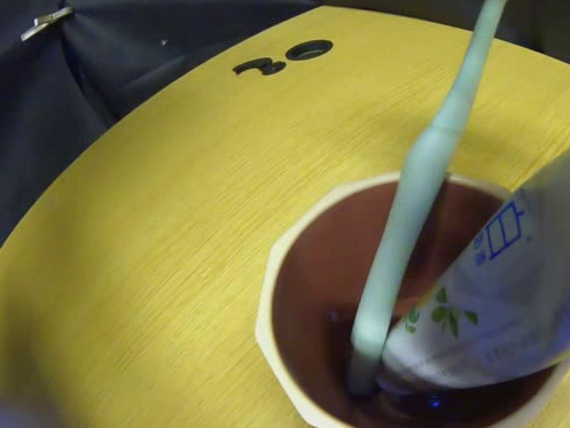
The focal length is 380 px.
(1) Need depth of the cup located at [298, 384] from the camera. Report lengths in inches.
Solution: 3.1 inches
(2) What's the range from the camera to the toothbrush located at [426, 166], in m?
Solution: 0.094 meters
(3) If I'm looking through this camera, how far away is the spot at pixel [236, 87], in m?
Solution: 0.398 meters
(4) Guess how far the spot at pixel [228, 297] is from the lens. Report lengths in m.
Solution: 0.223 meters
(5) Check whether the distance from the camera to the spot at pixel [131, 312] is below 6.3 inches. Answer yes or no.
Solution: no
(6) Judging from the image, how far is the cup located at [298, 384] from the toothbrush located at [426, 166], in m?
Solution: 0.072 meters
